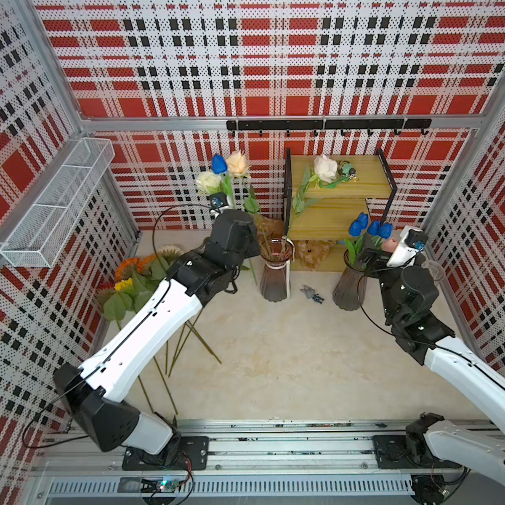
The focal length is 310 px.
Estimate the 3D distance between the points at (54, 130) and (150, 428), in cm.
79.7
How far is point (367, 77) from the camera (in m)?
0.838
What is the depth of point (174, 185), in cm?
112.6
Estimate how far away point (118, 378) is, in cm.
41.2
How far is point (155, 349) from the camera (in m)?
0.460
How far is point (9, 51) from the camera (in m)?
0.688
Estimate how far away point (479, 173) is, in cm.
97.4
